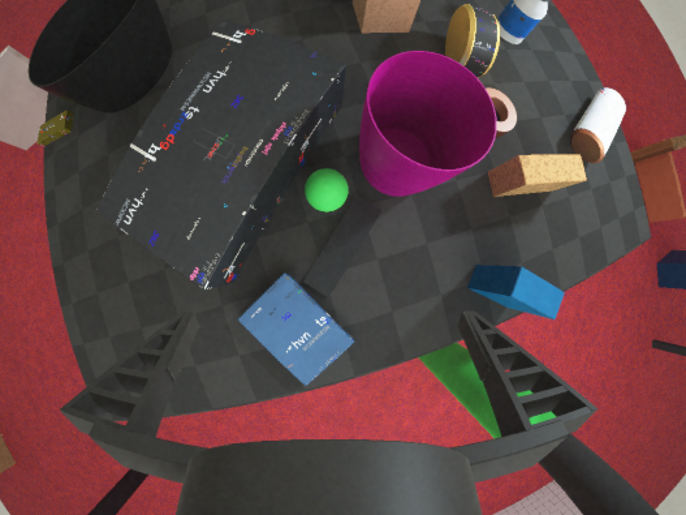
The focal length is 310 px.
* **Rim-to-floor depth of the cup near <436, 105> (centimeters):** 12.1
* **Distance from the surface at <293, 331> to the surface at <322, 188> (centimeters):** 13.4
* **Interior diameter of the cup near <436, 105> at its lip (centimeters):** 8.9
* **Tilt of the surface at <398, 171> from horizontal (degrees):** 88
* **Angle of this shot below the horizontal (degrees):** 87
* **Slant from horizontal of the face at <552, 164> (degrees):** 0
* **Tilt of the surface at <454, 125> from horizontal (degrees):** 86
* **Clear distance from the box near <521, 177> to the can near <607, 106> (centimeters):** 6.1
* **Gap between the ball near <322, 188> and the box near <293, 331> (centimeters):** 6.5
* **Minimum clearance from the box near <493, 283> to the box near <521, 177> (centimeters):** 7.7
